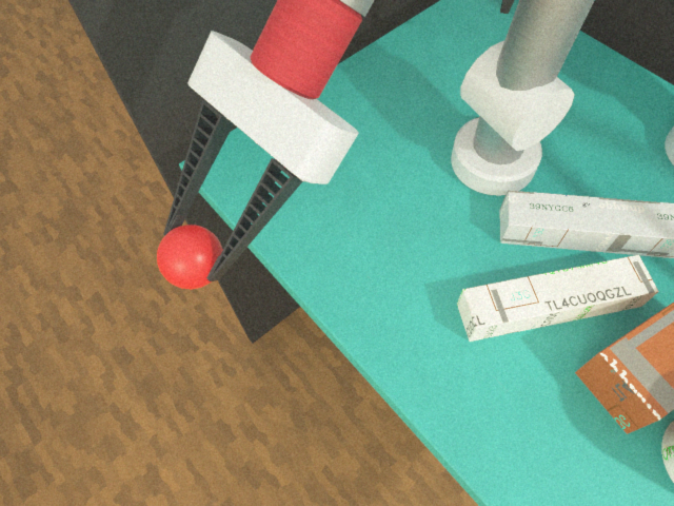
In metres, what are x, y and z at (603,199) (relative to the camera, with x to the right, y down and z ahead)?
(0.294, -0.059, 0.583)

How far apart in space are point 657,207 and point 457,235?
214 millimetres

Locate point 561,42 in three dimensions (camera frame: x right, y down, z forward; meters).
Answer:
(0.202, -0.189, 0.477)

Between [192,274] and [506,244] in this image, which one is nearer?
[192,274]

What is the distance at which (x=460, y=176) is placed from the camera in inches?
25.33

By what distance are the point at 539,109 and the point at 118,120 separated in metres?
1.673

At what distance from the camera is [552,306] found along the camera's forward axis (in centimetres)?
52.6

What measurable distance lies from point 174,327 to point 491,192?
1.082 meters

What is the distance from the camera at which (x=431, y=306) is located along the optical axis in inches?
22.57

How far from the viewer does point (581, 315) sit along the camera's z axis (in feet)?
1.803

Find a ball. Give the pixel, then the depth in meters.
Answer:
[187, 255], 0.440 meters

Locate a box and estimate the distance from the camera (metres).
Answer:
(555, 297), 0.530 metres

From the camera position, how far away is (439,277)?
589 millimetres

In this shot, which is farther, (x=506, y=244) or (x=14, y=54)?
(x=14, y=54)

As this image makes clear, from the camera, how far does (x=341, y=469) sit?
4.160 ft

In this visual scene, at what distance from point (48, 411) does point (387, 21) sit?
1.241 meters

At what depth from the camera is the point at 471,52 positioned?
763 millimetres

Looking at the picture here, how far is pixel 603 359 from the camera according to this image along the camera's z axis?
47.6 centimetres
